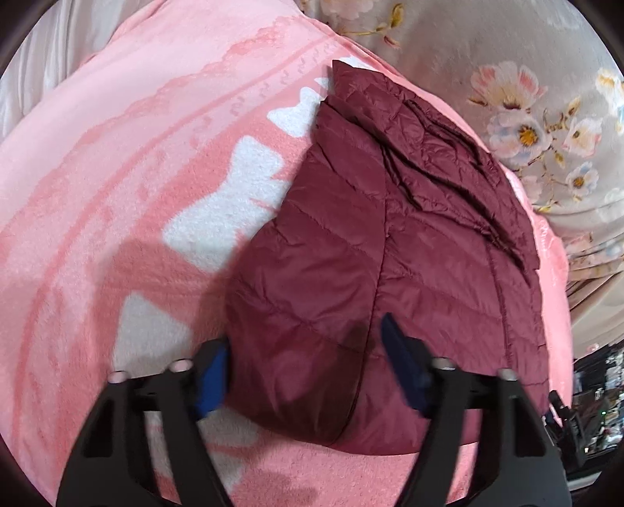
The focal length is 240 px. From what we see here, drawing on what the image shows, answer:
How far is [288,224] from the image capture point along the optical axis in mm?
149

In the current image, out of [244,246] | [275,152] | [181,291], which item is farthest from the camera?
[275,152]

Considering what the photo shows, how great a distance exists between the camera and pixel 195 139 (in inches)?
6.84

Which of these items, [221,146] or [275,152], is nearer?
[221,146]

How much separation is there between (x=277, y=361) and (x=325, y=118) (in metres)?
0.24

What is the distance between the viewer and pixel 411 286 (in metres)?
0.16

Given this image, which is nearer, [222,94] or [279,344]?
[279,344]

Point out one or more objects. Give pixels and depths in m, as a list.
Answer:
- dark red quilted jacket (390, 242): 0.177 m
- pink blanket (137, 176): 0.138 m

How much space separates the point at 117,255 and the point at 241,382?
0.11 metres

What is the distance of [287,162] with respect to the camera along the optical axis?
0.667 ft

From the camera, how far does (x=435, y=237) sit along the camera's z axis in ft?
0.67

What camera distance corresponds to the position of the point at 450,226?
0.23m

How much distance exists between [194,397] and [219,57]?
36.6cm

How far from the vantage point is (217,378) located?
0.261 ft

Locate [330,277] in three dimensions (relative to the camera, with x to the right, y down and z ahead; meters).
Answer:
(0.011, 0.013, 0.138)

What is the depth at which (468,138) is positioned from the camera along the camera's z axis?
1.210ft

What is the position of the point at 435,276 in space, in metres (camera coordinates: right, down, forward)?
(0.102, 0.019, 0.179)

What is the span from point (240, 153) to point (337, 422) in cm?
20.5
